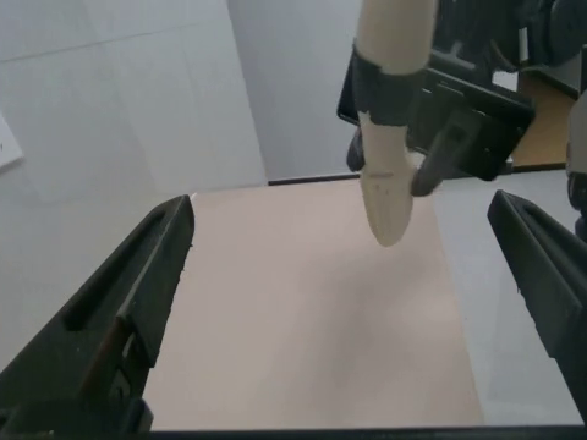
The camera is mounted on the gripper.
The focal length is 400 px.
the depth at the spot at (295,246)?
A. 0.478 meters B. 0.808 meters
B. 0.808 meters
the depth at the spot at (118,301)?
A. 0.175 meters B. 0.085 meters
B. 0.085 meters
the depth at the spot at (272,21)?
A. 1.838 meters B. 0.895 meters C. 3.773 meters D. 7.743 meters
A. 1.838 meters
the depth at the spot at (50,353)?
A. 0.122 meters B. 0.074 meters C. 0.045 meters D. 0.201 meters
B. 0.074 meters
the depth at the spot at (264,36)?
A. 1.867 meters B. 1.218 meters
A. 1.867 meters
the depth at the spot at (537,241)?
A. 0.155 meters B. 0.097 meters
B. 0.097 meters
